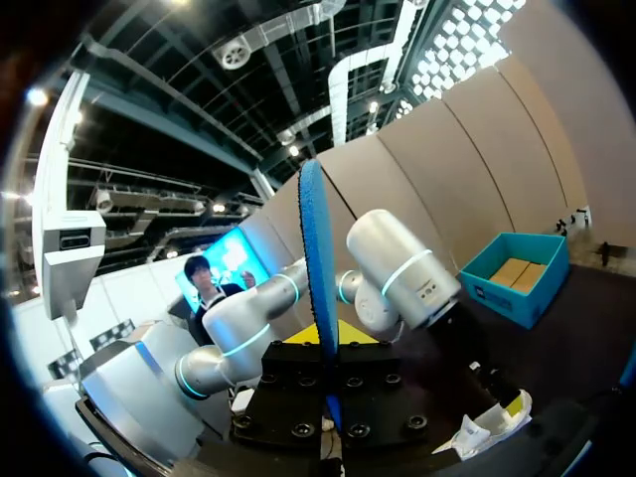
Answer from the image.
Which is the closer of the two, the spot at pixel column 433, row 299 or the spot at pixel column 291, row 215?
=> The spot at pixel column 433, row 299
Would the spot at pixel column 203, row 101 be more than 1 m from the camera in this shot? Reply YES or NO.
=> YES
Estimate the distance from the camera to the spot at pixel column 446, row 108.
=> 1.49 m
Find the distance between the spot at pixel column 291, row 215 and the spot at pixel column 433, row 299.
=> 1.77 m
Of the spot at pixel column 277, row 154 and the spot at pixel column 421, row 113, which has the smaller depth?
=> The spot at pixel column 421, row 113
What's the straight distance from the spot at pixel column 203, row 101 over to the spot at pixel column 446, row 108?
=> 4.31 m
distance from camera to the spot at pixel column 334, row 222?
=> 1.72 m
